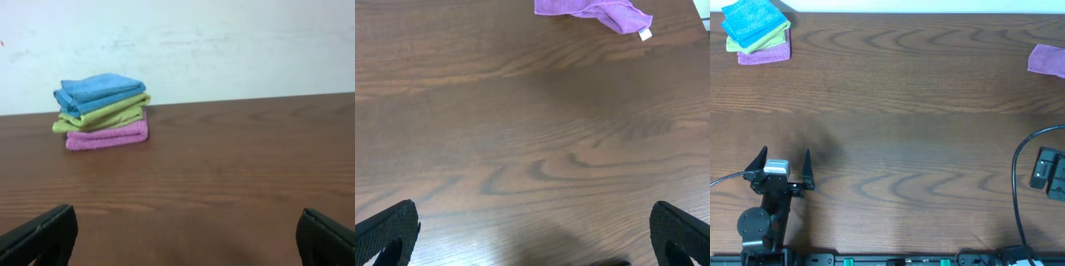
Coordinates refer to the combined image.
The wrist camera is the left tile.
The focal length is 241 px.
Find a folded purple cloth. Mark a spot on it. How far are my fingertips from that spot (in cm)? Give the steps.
Where the fingertips would meet: at (182, 218), depth: about 9.5 cm
Folded purple cloth: at (106, 137), depth: about 46.5 cm
Ahead = object depth - fingertip depth = 46.5 - 9.5 = 37.0 cm
Right of the fingertips: about -15.3 cm
Down from the fingertips: about -2.7 cm
Total distance = sqrt(ahead^2 + right^2 + down^2) = sqrt(37.0^2 + (-15.3)^2 + (-2.7)^2) = 40.1 cm
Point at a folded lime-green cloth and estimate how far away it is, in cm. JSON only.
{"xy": [102, 113], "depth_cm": 45.8}
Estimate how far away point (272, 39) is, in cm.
59.9
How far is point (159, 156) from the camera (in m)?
0.427
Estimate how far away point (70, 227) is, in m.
0.092
